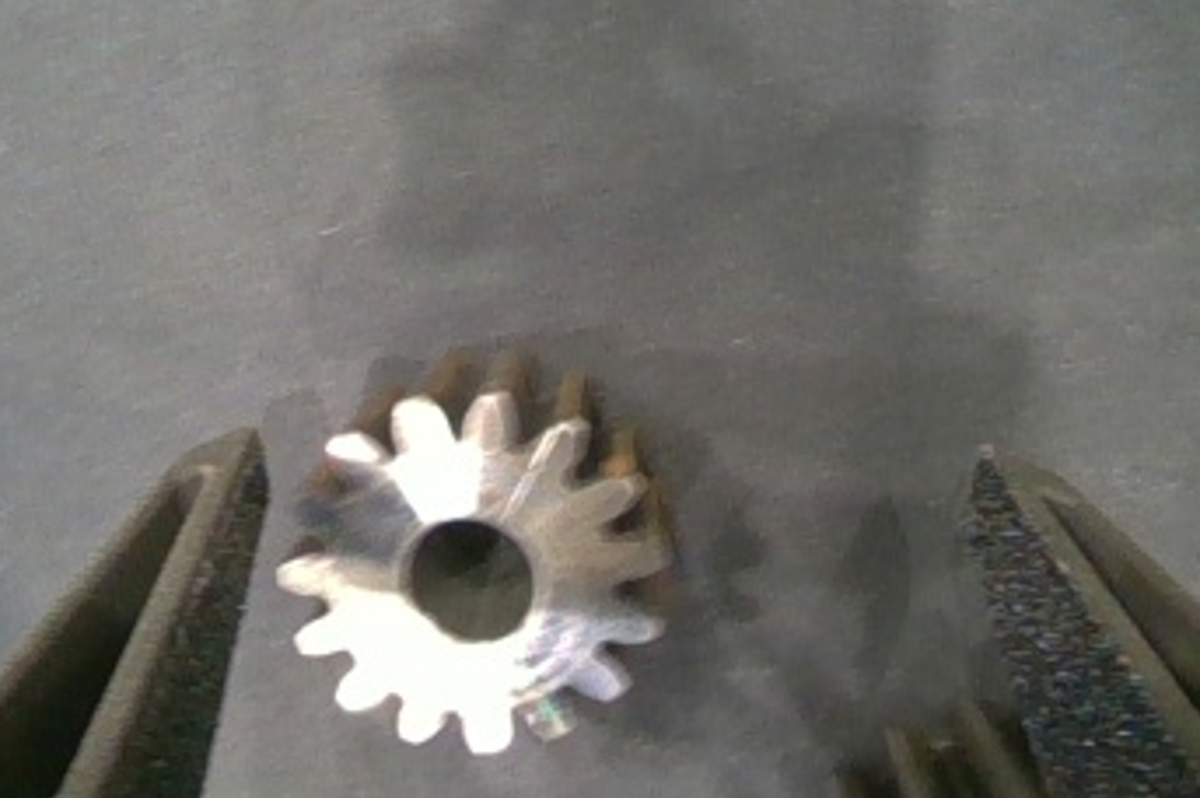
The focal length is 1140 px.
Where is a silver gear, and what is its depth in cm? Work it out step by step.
Position in the image: (495, 477)
Edges: (310, 508), (649, 640)
Size in the image = √((649 − 310)² + (640 − 508)²) = 364 px
Physical size ≈ 3.8 cm
Depth = focal length × physical size ÷ size in the image = 1140 × 3.8 ÷ 364 = 11.9 cm
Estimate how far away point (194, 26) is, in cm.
13.5
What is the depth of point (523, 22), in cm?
13.1
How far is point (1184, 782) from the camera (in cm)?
8.2
